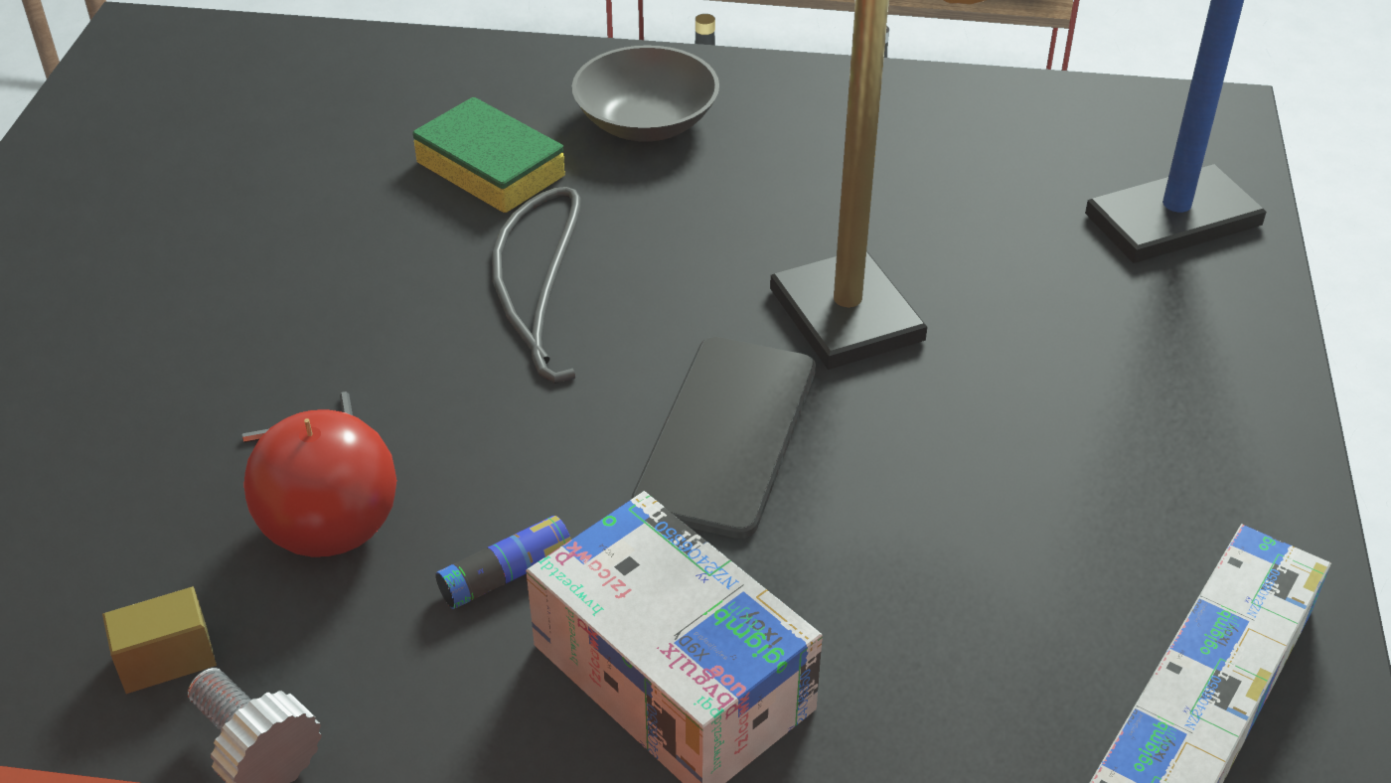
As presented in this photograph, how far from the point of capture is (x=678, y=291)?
1043 mm

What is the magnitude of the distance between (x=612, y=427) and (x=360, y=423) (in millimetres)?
153

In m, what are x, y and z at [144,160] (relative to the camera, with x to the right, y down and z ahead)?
(-0.377, -0.158, 1.144)

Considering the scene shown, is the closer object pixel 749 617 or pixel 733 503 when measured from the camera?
pixel 749 617

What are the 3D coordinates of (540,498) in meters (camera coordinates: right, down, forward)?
(-0.085, 0.059, 0.917)

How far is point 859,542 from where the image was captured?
89.4 centimetres

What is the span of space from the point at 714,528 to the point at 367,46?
0.548 meters

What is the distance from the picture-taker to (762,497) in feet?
2.974

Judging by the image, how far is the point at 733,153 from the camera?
1.149m

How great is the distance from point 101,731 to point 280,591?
11.2cm

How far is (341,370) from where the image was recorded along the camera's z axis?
0.992 m

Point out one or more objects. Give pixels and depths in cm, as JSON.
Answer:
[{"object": "box", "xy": [675, 641], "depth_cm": 77.1}]

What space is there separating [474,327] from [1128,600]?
0.417 meters

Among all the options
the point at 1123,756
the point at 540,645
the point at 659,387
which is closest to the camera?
the point at 1123,756

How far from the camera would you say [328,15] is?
2.910 m

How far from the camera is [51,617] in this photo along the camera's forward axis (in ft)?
2.813

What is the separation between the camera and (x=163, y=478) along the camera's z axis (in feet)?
3.045
